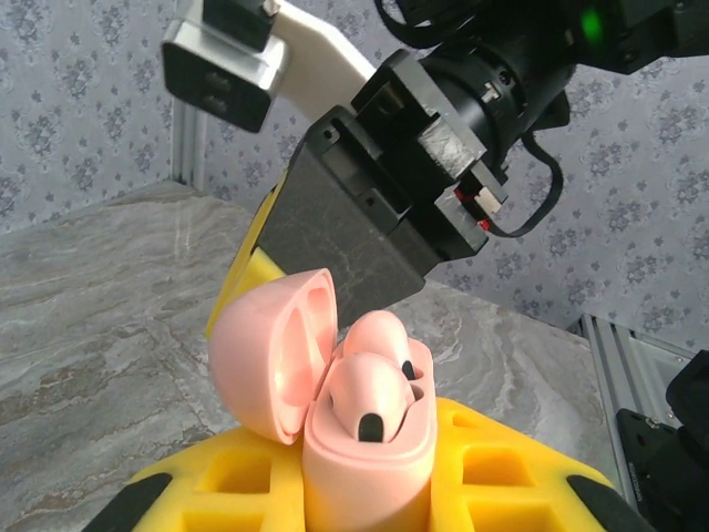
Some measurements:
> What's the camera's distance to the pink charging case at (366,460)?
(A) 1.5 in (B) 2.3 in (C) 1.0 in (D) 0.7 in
B
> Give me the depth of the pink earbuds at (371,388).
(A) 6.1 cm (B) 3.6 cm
A
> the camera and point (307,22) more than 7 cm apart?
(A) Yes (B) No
A
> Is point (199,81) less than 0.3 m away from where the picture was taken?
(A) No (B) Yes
B
